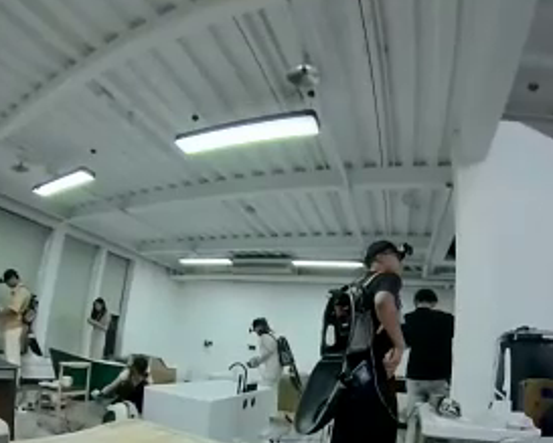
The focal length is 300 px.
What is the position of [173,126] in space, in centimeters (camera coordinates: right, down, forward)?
(-93.7, -89.9, 288.6)

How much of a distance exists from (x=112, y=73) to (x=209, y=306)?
148.46 inches

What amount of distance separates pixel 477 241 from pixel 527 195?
49.76 inches

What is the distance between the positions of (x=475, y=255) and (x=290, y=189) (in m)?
1.91

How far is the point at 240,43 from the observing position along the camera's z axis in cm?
203.4

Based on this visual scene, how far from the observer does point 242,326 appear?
4.86 m

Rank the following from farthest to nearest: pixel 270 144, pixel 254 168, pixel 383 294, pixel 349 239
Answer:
pixel 349 239
pixel 254 168
pixel 270 144
pixel 383 294

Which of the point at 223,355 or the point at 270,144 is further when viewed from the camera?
the point at 223,355

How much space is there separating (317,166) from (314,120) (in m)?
1.12

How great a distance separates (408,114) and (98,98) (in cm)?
251.8

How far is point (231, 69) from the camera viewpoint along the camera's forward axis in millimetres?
2248

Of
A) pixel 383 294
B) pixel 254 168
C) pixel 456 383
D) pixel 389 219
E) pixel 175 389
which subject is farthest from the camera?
pixel 389 219

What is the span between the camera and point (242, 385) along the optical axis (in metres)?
2.63

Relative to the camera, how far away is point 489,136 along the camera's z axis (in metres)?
2.00

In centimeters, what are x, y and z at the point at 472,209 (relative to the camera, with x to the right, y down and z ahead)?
(148.0, -16.9, 214.0)

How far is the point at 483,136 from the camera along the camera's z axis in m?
2.03

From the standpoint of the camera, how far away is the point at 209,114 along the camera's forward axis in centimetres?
270.5

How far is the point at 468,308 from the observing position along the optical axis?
1862mm

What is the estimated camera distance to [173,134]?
3.00 m

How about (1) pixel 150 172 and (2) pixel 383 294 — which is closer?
(2) pixel 383 294

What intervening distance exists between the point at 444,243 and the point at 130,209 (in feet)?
13.87

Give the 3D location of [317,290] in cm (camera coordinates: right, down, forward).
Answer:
(66.7, 111.5, 494.8)

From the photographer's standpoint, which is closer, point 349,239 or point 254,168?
point 254,168
